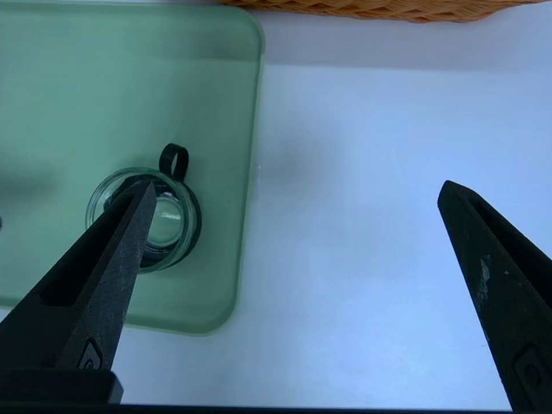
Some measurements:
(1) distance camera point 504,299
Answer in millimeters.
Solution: 84
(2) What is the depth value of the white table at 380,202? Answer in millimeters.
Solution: 300
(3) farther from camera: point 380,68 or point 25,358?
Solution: point 380,68
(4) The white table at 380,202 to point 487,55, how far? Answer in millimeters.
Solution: 146
